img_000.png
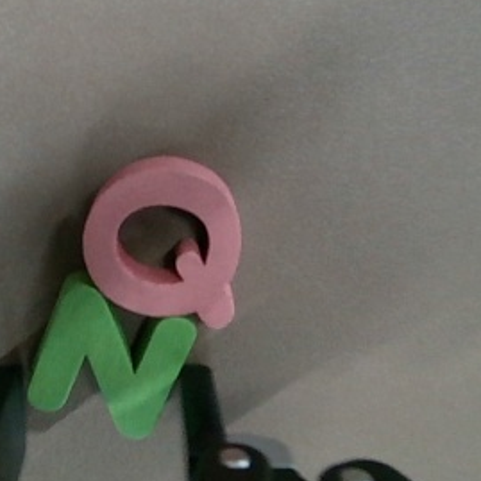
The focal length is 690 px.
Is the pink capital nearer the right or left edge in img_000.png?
left
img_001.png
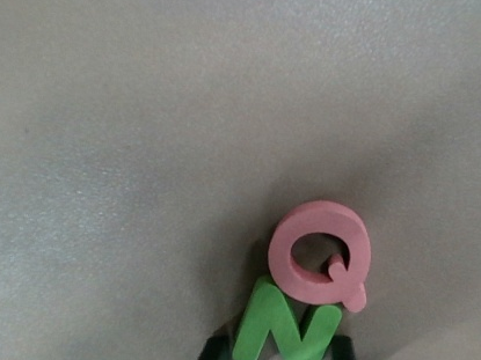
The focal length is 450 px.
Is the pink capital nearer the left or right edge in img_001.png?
right
